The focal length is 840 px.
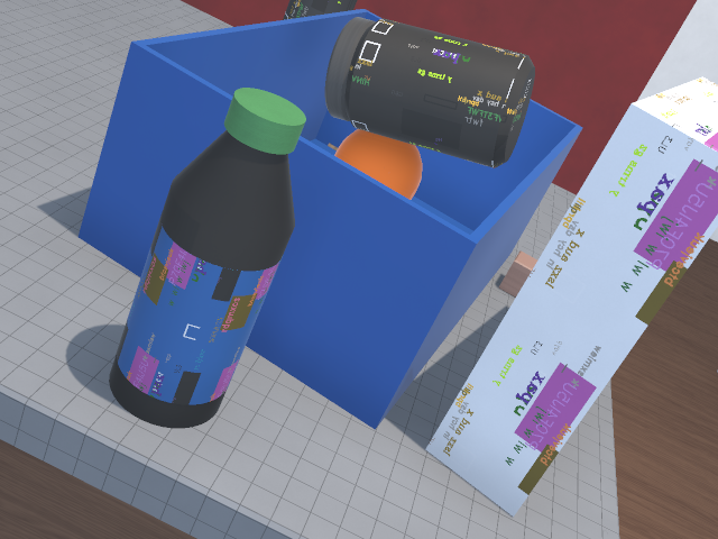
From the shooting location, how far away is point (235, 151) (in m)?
0.33

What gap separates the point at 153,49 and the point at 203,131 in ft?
0.16

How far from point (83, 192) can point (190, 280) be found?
208 millimetres

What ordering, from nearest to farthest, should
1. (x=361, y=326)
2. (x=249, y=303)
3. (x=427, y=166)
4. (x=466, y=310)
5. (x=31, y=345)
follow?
(x=249, y=303), (x=31, y=345), (x=361, y=326), (x=466, y=310), (x=427, y=166)

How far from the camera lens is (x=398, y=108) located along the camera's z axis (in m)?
0.55

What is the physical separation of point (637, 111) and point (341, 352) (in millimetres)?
186

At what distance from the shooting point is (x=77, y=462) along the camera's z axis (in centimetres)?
37.3

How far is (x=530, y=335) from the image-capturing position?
39.5 centimetres

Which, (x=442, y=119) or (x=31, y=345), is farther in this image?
(x=442, y=119)

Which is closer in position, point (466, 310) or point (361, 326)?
point (361, 326)

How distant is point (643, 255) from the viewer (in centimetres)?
35.8

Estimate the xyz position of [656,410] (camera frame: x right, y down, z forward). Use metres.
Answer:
(0.843, 0.398, 2.366)

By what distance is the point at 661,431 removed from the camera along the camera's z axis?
2277 mm

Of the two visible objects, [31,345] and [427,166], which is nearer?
[31,345]

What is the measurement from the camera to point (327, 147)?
0.72m

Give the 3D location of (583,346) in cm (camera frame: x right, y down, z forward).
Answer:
(10.3, 3.5, 38.2)

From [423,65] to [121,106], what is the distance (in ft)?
0.66

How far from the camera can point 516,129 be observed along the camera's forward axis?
0.57m

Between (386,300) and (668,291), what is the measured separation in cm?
13.1

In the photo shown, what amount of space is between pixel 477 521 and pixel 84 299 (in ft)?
0.75

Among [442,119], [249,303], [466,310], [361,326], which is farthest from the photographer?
[466,310]

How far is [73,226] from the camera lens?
0.49 meters

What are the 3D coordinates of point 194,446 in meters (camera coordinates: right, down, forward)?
(-0.074, 0.080, 0.381)
